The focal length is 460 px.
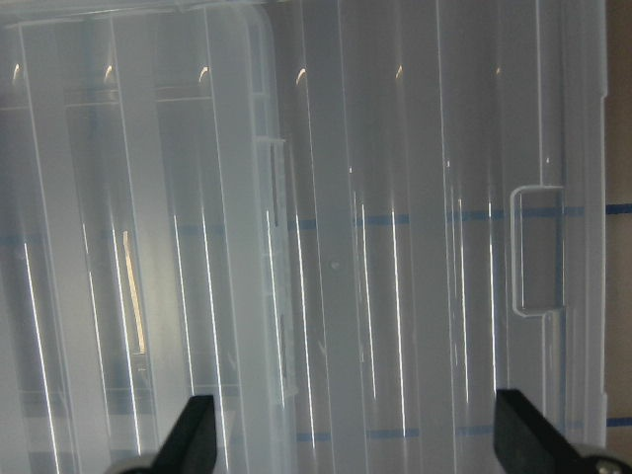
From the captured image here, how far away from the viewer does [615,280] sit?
0.491 metres

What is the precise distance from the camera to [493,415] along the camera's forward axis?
0.485 meters

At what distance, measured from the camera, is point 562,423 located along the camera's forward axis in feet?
1.533

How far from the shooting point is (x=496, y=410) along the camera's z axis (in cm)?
14.5

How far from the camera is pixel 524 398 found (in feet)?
0.440

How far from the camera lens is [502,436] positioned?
141 millimetres
